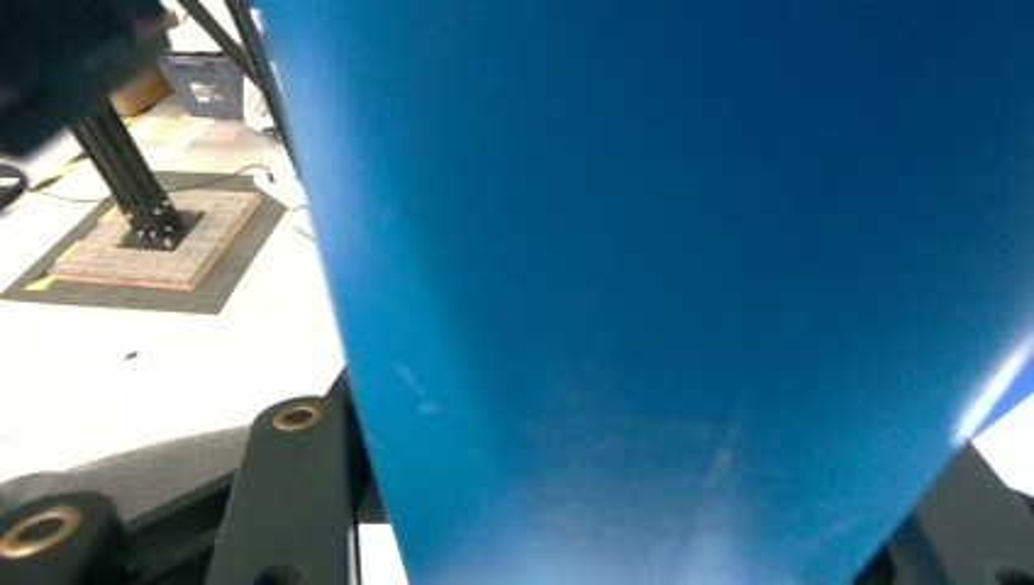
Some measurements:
Grasp planning: width of the box seen at <206, 79>, in feet? Answer: 0.8ft
In this picture, how far from the camera is the box seen at <206, 79>, in feet? Answer: 6.3ft
